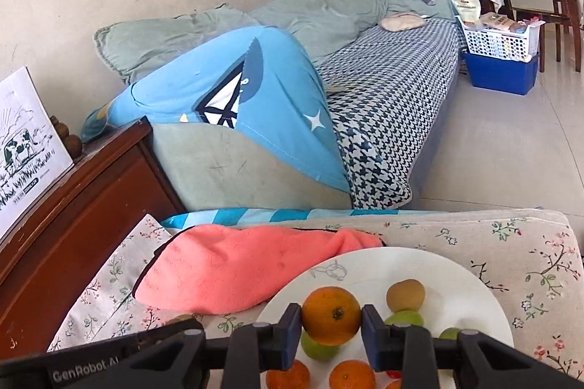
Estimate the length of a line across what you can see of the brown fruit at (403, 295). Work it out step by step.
True size ≈ 3.0 cm
Edge pixels: (386, 296), (425, 294)
Size in pixels = √((425 - 386)² + (296 - 294)²) = 39 px
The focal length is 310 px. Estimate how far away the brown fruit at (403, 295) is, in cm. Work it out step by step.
Distance = focal length · true size / size in pixels = 310 · 3.0 / 39 = 23.8 cm
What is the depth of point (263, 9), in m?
0.903
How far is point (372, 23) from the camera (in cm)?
129.6
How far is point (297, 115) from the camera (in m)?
0.317
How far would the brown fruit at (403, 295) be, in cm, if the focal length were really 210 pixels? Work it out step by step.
Distance = focal length · true size / size in pixels = 210 · 3.0 / 39 = 16.2 cm
